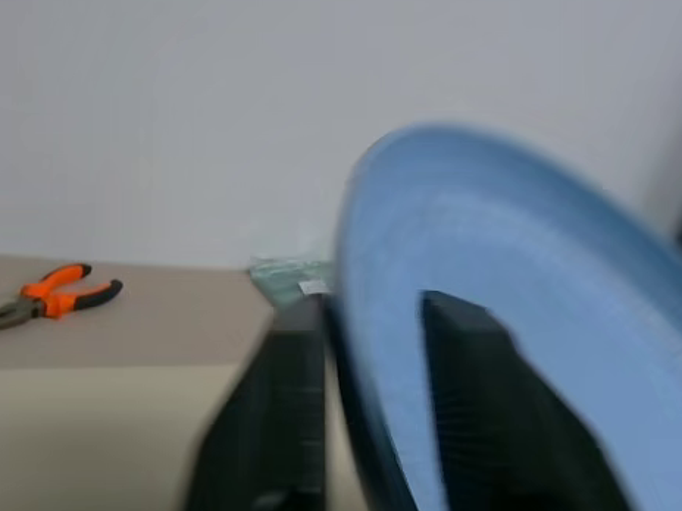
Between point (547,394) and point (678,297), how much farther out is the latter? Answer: 14.2 cm
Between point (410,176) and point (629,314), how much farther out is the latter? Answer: 4.4 cm
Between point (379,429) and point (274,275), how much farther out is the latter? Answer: 57.4 cm
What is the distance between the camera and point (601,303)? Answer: 20.7 cm
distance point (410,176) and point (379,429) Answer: 9.5 cm
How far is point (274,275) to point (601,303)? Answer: 48.2 cm
